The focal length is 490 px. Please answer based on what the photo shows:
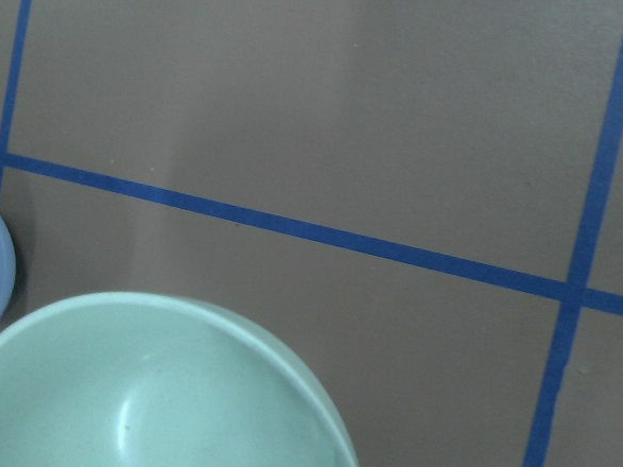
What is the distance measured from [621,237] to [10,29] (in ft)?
1.413

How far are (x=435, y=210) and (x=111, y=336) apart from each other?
0.589 ft

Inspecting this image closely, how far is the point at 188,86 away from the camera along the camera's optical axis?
32.3 centimetres

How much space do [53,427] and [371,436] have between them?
17.2cm

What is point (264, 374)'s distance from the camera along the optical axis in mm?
188

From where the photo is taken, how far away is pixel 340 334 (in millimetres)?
292

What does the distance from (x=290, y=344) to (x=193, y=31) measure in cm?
21.2

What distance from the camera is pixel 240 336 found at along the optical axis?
0.564ft

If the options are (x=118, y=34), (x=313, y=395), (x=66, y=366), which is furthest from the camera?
(x=118, y=34)

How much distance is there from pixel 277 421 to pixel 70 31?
314 mm

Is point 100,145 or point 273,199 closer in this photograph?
point 273,199

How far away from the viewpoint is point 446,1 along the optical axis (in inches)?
10.87

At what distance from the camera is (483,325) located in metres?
0.269

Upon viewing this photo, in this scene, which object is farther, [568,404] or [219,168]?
[219,168]

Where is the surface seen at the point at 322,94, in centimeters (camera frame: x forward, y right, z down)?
(29.7, 0.6, -8.4)

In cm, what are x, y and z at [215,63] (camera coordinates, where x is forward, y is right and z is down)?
(31.7, -6.2, -11.0)

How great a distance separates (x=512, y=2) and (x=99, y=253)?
302 millimetres

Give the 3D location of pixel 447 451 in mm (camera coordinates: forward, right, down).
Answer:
(274, 76, 122)

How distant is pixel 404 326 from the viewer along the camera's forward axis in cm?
28.1

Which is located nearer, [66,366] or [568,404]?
[66,366]

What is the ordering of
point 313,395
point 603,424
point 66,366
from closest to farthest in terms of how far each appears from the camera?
1. point 313,395
2. point 66,366
3. point 603,424

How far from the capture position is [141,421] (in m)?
0.197

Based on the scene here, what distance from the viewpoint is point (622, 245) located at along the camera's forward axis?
0.249 metres
